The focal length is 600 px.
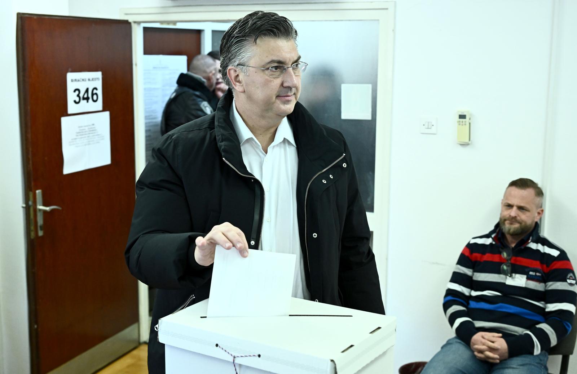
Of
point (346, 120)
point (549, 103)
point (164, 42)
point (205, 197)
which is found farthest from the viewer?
point (164, 42)

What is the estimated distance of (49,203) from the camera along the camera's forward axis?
9.68 feet

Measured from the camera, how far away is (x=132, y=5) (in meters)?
3.36

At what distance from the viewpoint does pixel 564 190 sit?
8.47ft

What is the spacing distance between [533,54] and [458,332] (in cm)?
123

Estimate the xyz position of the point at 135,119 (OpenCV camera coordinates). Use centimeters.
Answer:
(-90, -40, 351)

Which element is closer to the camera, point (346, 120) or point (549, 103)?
point (549, 103)

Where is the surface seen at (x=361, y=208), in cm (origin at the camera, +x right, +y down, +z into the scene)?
(20, 6, 165)

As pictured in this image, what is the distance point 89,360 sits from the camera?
3.34 meters

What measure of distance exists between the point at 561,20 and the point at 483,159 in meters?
0.66

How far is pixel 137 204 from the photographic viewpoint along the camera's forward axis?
138cm

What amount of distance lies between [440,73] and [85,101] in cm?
178

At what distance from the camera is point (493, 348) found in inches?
95.4

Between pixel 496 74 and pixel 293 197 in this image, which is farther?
pixel 496 74

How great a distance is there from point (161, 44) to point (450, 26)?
232 centimetres

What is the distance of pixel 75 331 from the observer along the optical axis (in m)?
3.19

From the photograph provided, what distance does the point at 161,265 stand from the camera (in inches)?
48.4

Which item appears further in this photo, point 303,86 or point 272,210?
point 303,86

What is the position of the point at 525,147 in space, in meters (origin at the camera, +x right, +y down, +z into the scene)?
(1.04, -0.18, 2.65)

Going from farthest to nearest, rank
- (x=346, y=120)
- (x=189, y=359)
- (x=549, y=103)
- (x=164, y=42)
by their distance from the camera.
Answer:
(x=164, y=42) → (x=346, y=120) → (x=549, y=103) → (x=189, y=359)

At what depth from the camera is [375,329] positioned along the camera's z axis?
1.08 meters

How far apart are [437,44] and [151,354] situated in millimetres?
1971

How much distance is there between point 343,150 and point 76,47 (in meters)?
1.97
